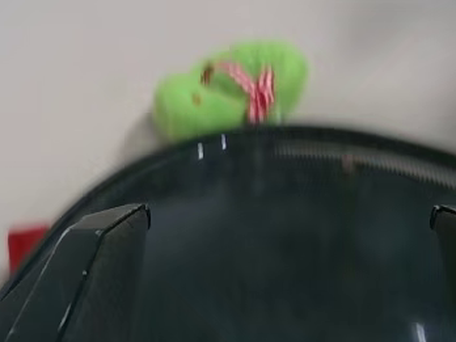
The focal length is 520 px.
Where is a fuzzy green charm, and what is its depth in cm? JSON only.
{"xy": [222, 96], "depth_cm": 21.3}
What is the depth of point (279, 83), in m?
0.219
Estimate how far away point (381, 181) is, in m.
0.186
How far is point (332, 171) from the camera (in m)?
0.188
